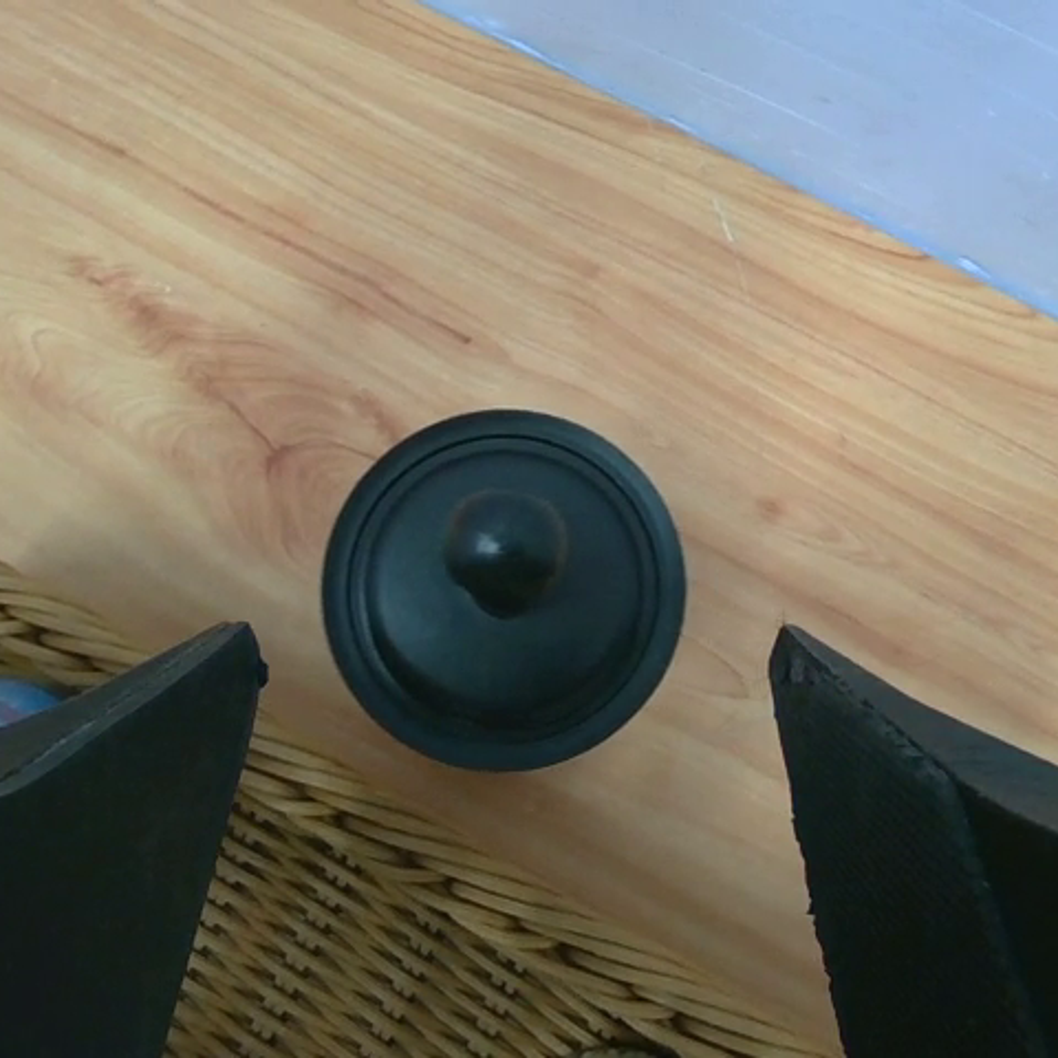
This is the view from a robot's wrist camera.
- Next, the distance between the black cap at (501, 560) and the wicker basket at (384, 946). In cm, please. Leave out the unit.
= 16.1
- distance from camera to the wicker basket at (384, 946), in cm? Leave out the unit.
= 24.1
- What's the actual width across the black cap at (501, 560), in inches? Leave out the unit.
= 2.4
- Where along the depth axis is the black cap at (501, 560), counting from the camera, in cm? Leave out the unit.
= 12.3
